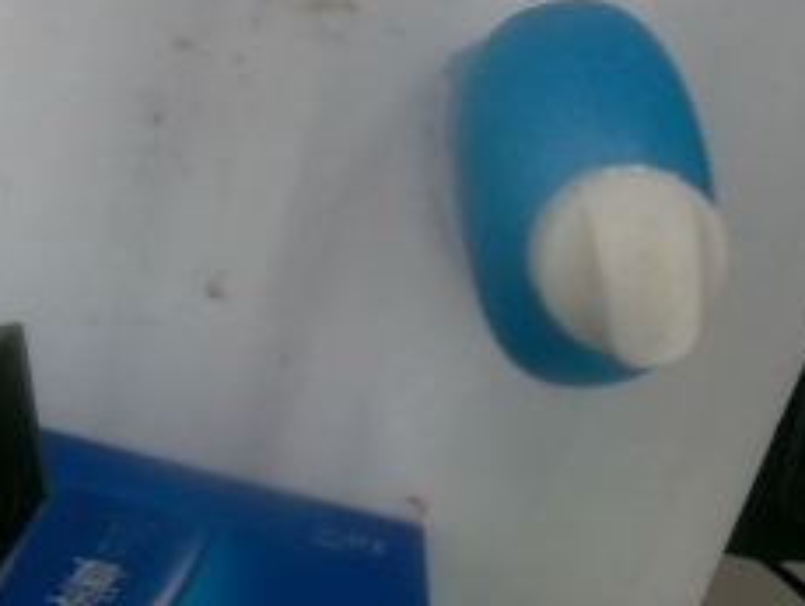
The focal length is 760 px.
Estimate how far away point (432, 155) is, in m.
0.312
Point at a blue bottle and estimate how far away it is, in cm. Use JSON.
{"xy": [589, 225], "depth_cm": 12.9}
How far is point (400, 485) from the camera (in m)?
0.353
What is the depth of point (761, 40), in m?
0.292
